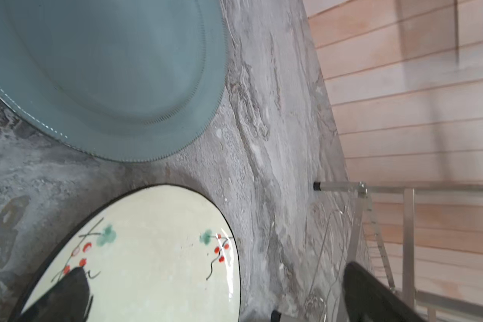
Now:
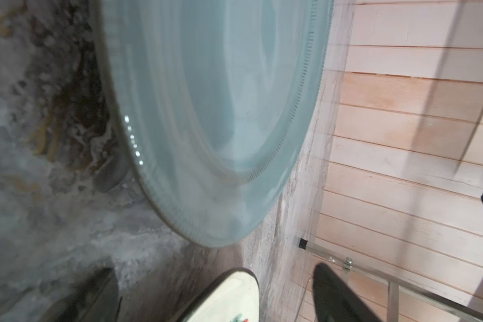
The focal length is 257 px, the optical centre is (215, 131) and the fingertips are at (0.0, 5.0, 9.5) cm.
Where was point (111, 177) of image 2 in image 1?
[27, 130]
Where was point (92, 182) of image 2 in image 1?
[13, 133]
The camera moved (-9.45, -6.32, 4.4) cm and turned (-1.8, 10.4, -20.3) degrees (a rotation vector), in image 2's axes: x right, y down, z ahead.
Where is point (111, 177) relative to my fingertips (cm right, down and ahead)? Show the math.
Match in image 1: (27, 130)
Lens distortion: small
Without the rotation = (27, 130) rotated by (1.8, -10.4, 20.3) degrees = (-40, 35)
Parallax in x = -40 - 111 = -151 px
Pixels from centre = -40 - 215 = -255 px
Depth = (focal length * move right - pixels from centre * move ahead) / parallax = (257 * (-9.45) - (-255) * 4.4) / (-151) = (-2428.65 - (-1122)) / (-151) = -1306.65 / (-151) = 8.7 cm
Right of the camera = (x - centre x) * depth / focal length = (111 - 215) * 8.7 / 257 = -3.5 cm
Down from the camera = (y - centre y) * depth / focal length = (177 - 131) * 8.7 / 257 = 1.6 cm
From the fingertips = (right, down, depth) - fingertips = (-3.5, 1.6, 8.7) - (0.0, 5.0, 9.5) = (-3.5, -3.4, -0.8) cm
Between the fingers? no
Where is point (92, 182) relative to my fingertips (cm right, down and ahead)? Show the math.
Match in image 1: (13, 133)
Lens distortion: small
Without the rotation = (13, 133) rotated by (1.8, -10.4, 20.3) degrees = (-60, 32)
Parallax in x = -60 - 92 = -152 px
Pixels from centre = -60 - 215 = -275 px
Depth = (focal length * move right - pixels from centre * move ahead) / parallax = (257 * (-9.45) - (-275) * 4.4) / (-152) = (-2428.65 - (-1210)) / (-152) = -1218.65 / (-152) = 8.0 cm
Right of the camera = (x - centre x) * depth / focal length = (92 - 215) * 8.0 / 257 = -3.8 cm
Down from the camera = (y - centre y) * depth / focal length = (182 - 131) * 8.0 / 257 = 1.6 cm
From the fingertips = (right, down, depth) - fingertips = (-3.8, 1.6, 8.0) - (0.0, 5.0, 9.5) = (-3.8, -3.4, -1.5) cm
Between the fingers? no
